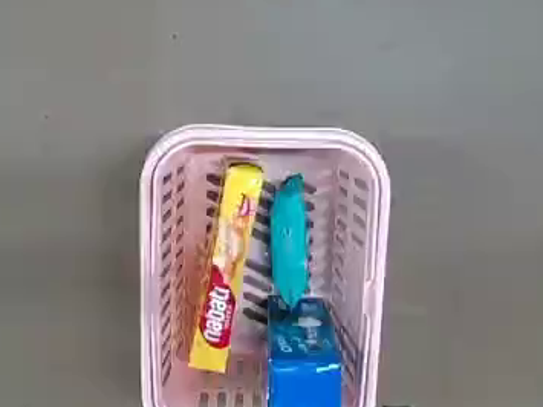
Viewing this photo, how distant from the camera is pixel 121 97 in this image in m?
0.604

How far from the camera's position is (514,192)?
2.090ft

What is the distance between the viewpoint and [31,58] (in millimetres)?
594

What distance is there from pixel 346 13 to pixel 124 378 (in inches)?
18.11

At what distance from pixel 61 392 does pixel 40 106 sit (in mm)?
319

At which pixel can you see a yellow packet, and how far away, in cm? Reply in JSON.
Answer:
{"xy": [225, 266], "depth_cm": 54.0}

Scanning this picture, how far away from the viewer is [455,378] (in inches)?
26.43

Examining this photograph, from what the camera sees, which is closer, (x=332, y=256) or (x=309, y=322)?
(x=309, y=322)

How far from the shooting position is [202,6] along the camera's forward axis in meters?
0.593

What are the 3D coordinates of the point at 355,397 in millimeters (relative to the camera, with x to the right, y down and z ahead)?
(73, 170, 523)

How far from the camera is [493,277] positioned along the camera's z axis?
25.69 inches

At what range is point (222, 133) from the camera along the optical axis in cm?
46.4

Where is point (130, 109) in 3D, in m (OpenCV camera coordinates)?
(-0.146, -0.097, 0.607)

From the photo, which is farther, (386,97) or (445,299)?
(445,299)

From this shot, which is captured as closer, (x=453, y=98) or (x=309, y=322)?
(x=309, y=322)

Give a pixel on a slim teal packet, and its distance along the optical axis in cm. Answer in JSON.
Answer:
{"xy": [288, 234], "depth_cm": 59.0}

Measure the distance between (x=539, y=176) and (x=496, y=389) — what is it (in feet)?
0.797

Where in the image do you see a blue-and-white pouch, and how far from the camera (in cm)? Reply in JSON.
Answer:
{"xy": [303, 364], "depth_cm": 48.0}

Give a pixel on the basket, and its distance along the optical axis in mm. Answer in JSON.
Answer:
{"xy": [259, 135], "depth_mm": 464}

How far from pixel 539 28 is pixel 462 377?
1.252ft

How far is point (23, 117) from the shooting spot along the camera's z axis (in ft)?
1.979
